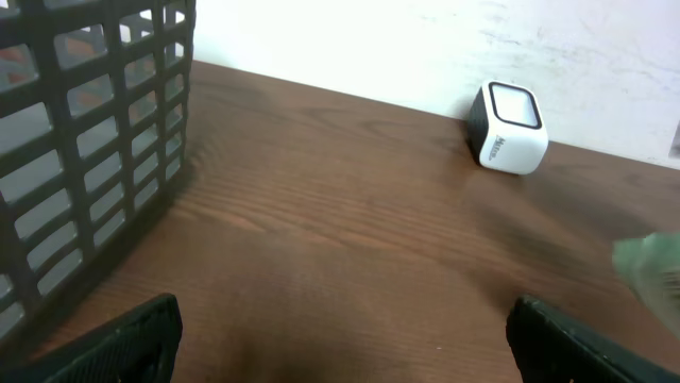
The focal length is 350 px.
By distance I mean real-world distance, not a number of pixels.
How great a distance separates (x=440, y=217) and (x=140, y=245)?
28.7 cm

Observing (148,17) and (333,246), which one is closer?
(148,17)

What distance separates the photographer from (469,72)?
1.819 feet

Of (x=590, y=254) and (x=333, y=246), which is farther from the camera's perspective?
(x=590, y=254)

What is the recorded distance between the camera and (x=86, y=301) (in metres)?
0.228

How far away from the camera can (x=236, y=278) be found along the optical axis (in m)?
0.266

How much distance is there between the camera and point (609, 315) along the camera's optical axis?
12.41 inches

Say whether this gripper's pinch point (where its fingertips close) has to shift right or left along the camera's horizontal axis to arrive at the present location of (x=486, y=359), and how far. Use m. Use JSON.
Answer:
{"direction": "right", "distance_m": 0.108}

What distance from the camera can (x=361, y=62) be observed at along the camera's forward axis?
557 mm

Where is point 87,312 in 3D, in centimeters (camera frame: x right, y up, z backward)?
(-16.6, -7.8, -22.2)

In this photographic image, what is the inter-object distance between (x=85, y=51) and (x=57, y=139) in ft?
0.141

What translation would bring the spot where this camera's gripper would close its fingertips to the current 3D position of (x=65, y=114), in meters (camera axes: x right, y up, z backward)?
(-0.119, 0.067, -0.052)

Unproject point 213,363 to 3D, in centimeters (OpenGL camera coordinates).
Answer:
(-8.1, -10.7, -21.5)

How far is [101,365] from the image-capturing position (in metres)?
0.068

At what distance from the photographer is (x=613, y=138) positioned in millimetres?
607

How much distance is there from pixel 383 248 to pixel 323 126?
0.225 m

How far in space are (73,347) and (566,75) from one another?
667mm

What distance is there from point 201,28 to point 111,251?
425 mm

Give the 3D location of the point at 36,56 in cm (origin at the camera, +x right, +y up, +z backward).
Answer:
(-11.3, 5.0, -12.6)

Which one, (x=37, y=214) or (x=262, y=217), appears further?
(x=262, y=217)

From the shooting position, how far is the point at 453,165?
0.472m

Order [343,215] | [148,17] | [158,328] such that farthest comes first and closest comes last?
[343,215] → [148,17] → [158,328]

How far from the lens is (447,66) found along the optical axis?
0.551 metres

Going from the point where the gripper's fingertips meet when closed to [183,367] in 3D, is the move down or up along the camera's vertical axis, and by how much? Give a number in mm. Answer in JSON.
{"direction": "down", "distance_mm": 73}

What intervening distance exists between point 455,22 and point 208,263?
1.568 ft

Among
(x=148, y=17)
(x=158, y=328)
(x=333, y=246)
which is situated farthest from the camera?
(x=333, y=246)

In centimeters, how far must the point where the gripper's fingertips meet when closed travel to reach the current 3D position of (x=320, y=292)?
18.3
